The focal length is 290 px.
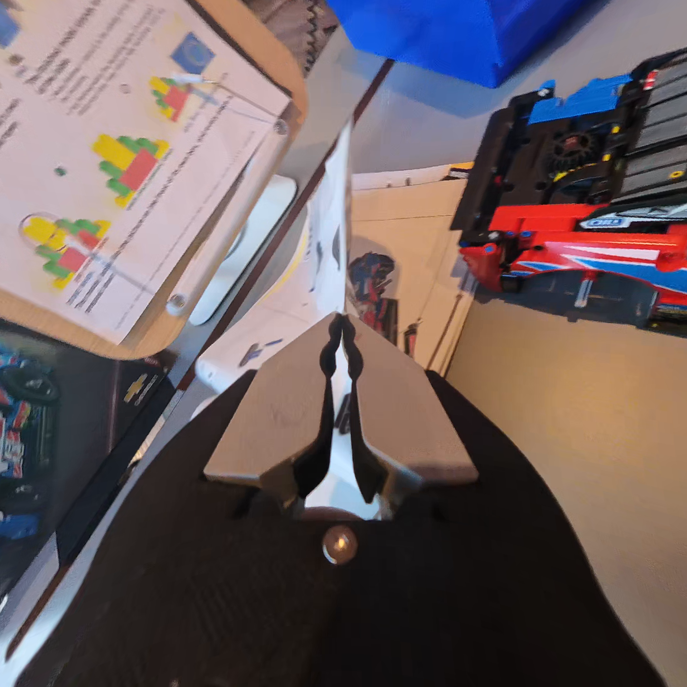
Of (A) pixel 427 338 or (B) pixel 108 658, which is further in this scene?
(A) pixel 427 338

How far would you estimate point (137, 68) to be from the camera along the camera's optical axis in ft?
0.784

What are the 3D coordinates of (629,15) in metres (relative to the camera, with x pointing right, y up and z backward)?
(0.210, 0.241, -0.212)

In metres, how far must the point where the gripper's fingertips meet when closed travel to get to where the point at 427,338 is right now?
0.076

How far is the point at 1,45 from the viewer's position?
0.210m

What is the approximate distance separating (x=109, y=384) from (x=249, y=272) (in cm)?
20.6

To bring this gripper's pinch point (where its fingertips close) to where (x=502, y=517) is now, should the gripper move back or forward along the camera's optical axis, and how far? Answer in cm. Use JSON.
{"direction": "back", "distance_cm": 9.5}

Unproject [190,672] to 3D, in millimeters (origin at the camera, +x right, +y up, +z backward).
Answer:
(-20, -43, -38)

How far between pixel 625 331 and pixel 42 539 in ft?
2.107

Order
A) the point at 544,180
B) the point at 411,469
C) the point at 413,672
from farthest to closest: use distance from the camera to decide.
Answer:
the point at 544,180 → the point at 411,469 → the point at 413,672

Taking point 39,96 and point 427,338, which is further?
point 39,96

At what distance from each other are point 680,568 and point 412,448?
0.152 m

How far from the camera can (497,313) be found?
0.631 feet

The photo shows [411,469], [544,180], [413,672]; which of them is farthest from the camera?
[544,180]

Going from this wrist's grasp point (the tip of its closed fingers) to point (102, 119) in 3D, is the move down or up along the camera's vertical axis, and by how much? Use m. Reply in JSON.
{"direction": "up", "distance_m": 0.168}

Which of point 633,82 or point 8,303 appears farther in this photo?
point 8,303

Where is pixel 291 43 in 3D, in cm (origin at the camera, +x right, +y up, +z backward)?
(-37.7, 215.6, -207.1)

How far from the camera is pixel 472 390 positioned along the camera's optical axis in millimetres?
185

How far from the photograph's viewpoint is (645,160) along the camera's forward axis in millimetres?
122

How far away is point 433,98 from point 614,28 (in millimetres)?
135

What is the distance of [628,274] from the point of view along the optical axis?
131mm

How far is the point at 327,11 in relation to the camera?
1573 mm

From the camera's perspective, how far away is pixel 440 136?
0.268 m

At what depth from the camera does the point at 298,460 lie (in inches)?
2.67

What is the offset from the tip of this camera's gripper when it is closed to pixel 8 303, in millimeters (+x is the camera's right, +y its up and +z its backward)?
(-268, 17, -78)

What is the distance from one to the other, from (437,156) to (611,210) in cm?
18.0

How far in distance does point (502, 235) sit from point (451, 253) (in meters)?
0.061
